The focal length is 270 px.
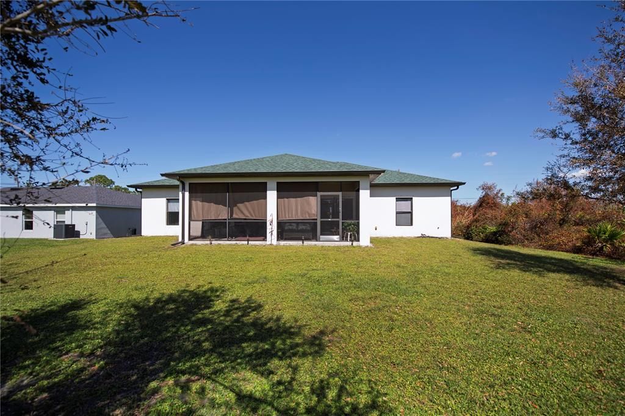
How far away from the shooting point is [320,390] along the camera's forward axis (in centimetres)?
252

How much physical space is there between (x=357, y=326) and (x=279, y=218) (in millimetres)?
8481

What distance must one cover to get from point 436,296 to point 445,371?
101 inches

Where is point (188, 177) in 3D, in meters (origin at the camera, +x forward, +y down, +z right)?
(12.06, -1.36, -5.45)

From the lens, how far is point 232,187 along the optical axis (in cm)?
1241

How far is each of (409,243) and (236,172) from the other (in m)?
8.43

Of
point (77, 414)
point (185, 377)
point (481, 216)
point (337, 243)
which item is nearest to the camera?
point (77, 414)

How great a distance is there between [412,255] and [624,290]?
15.9ft

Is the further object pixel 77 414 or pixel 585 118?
pixel 585 118

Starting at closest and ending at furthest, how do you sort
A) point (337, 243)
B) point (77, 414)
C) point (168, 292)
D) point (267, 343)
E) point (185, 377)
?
point (77, 414) < point (185, 377) < point (267, 343) < point (168, 292) < point (337, 243)

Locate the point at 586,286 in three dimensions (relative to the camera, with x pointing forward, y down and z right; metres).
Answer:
(6.12, 1.77, 6.14)

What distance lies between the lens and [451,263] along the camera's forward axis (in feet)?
27.3

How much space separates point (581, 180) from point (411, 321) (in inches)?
236

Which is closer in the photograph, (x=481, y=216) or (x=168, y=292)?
(x=168, y=292)

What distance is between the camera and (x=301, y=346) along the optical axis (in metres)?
3.30

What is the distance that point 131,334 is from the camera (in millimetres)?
3604

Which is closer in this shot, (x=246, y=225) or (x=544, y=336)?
(x=544, y=336)

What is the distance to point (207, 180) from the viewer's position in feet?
40.3

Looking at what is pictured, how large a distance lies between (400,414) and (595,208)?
8061 millimetres

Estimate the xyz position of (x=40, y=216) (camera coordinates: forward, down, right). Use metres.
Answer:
(16.64, 0.50, -16.55)

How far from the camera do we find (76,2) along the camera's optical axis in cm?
151

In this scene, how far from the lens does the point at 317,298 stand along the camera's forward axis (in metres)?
5.02

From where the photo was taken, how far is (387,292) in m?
5.41
